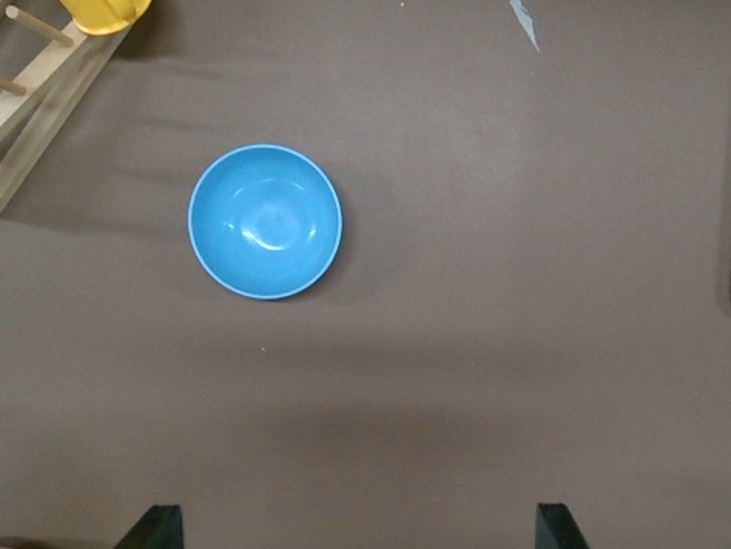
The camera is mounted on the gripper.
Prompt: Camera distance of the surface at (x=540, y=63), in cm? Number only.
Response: 55.7

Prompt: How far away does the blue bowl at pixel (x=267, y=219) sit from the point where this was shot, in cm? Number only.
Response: 56.8

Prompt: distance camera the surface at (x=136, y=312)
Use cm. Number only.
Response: 59.7

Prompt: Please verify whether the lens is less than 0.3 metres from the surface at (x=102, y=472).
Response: No.

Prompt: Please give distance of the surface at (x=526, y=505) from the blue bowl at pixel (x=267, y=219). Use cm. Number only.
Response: 38.3

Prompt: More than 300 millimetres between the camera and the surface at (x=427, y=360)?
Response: Yes.

